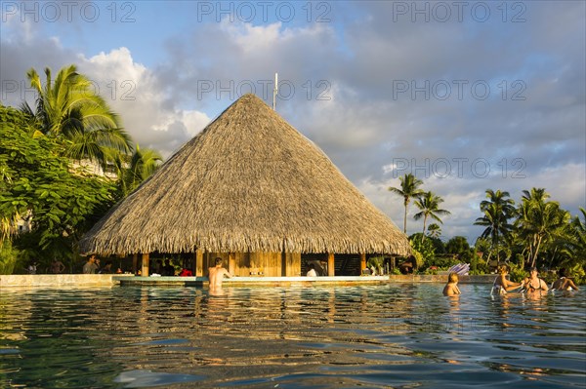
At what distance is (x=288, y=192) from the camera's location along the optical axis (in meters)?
20.8

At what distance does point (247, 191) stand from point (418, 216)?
37851 mm

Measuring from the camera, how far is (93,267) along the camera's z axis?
2095 cm

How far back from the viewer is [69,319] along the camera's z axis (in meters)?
8.06

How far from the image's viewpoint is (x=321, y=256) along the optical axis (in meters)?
26.6

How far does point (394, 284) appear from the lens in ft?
78.9

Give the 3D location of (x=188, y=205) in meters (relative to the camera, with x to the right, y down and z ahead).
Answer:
(-3.44, 0.36, 19.80)

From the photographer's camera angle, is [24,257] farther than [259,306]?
Yes

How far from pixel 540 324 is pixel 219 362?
473 cm

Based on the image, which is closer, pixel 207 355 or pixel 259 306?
pixel 207 355

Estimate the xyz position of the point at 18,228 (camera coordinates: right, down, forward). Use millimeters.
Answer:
(-10839, 1348, 23578)

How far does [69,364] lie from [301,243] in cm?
1456

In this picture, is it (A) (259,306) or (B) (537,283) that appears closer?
(A) (259,306)

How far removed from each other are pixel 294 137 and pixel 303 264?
21.4 ft

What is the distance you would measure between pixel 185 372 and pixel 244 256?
55.2ft

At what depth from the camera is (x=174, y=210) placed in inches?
781

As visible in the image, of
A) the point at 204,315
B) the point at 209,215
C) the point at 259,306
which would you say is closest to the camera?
the point at 204,315

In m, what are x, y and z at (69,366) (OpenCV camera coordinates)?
(-1.67, 1.29, 4.48)

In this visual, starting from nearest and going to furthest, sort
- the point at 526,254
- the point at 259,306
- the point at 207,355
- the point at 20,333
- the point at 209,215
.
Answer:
the point at 207,355
the point at 20,333
the point at 259,306
the point at 209,215
the point at 526,254

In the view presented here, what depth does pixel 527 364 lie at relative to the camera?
4543 mm

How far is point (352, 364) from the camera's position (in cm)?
456

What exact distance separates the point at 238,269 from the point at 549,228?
108ft

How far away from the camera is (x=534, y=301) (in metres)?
11.8
